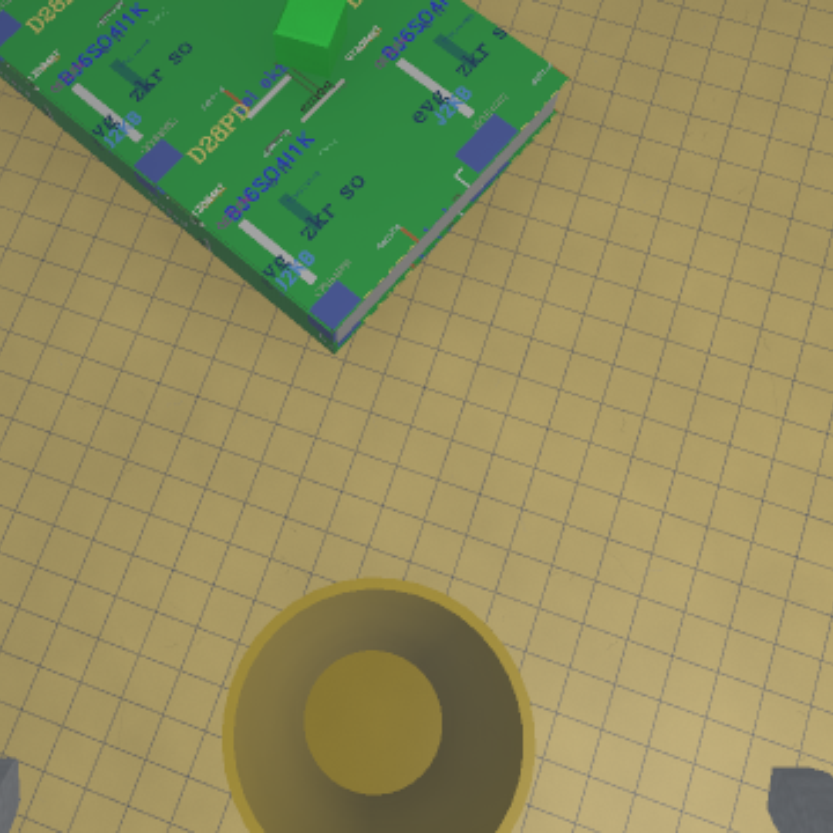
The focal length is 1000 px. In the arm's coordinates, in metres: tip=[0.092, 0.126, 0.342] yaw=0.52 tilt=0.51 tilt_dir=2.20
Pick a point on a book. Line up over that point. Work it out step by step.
Book: at (281, 135)
Where the gripper would land: (372, 717)
Error right in the image ~ -0.036 m
Error up in the image ~ 0.221 m
Image right, in the arm's axes = (cos(yaw), sin(yaw)) = (cos(0.52), sin(0.52)) = (0.868, 0.497)
Image up, in the arm's axes = (-sin(yaw), cos(yaw)) = (-0.497, 0.868)
Move = error right * image right + error up * image up = -0.036 * (0.868, 0.497) + 0.221 * (-0.497, 0.868) = (-0.141, 0.174) m
New position = tip + move = (0.092, 0.126) + (-0.141, 0.174) = (-0.049, 0.300) m
Length of the move = sqrt((-0.141)**2 + 0.174**2) = 0.224 m
Already lined up (within 0.02 m)? 0.224 >= 0.02, so no
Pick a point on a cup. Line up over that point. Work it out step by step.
Cup: at (378, 718)
Where the gripper would land: (372, 717)
Error right in the image ~ 0.002 m
Error up in the image ~ 0.000 m
Image right, in the arm's axes = (cos(yaw), sin(yaw)) = (cos(0.52), sin(0.52)) = (0.868, 0.497)
Image up, in the arm's axes = (-sin(yaw), cos(yaw)) = (-0.497, 0.868)
Move = error right * image right + error up * image up = 0.002 * (0.868, 0.497) + 0.000 * (-0.497, 0.868) = (0.002, 0.001) m
New position = tip + move = (0.092, 0.126) + (0.002, 0.001) = (0.094, 0.127) m
Length of the move = sqrt(0.002**2 + 0.001**2) = 0.002 m
Already lined up (within 0.02 m)? 0.002 < 0.02, so yes
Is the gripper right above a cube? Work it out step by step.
Cube: at (311, 35)
Where the gripper would land: (372, 717)
Error right in the image ~ -0.023 m
Error up in the image ~ 0.250 m
Image right, in the arm's axes = (cos(yaw), sin(yaw)) = (cos(0.52), sin(0.52)) = (0.868, 0.497)
Image up, in the arm's axes = (-sin(yaw), cos(yaw)) = (-0.497, 0.868)
Move = error right * image right + error up * image up = -0.023 * (0.868, 0.497) + 0.250 * (-0.497, 0.868) = (-0.144, 0.206) m
New position = tip + move = (0.092, 0.126) + (-0.144, 0.206) = (-0.052, 0.332) m
Length of the move = sqrt((-0.144)**2 + 0.206**2) = 0.251 m
Lined up (within 0.02 m)? 0.251 >= 0.02, so no
